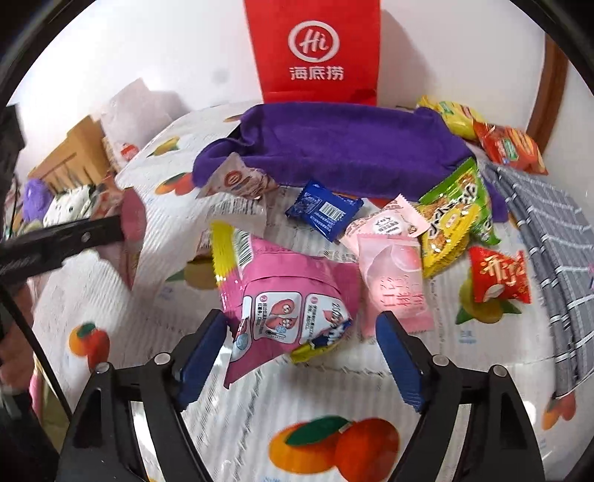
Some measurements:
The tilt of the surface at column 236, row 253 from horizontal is 23°.
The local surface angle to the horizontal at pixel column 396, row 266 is 8°.
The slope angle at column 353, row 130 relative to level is 3°.
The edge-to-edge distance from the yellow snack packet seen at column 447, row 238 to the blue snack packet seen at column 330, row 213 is 5.3 cm.
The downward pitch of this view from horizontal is 51°.
